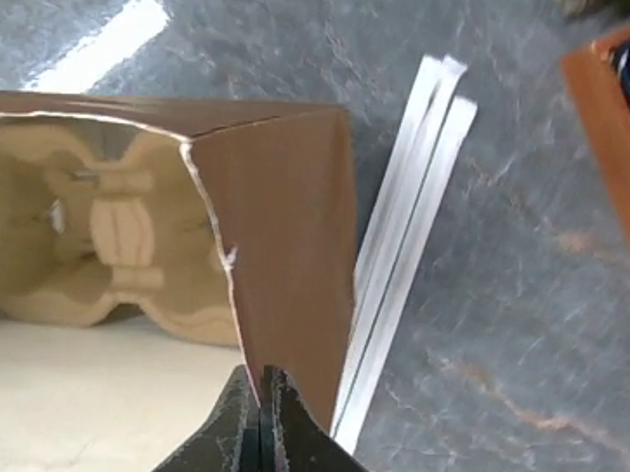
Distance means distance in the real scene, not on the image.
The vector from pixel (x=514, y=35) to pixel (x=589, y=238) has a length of 12.7cm.
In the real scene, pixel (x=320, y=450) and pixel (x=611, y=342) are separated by 37.5cm, point to point.
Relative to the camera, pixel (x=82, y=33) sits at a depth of 40.2cm.
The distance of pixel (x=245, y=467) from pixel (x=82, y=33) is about 37.0cm.
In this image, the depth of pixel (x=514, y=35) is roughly 40.7cm.
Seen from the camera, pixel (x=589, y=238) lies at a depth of 41.7cm.
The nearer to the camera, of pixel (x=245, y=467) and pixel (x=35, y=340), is pixel (x=245, y=467).
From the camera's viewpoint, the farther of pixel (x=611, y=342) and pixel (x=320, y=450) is pixel (x=611, y=342).
